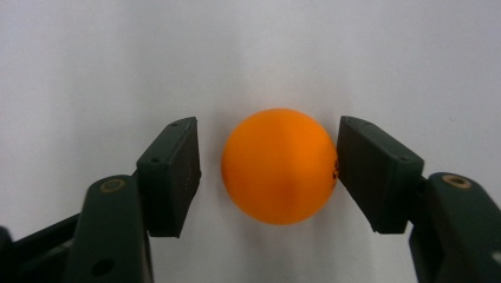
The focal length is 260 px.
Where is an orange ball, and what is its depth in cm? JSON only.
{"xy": [280, 166], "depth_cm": 7.7}
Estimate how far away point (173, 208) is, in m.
0.07
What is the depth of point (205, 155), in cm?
11.1
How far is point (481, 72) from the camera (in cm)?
11.1
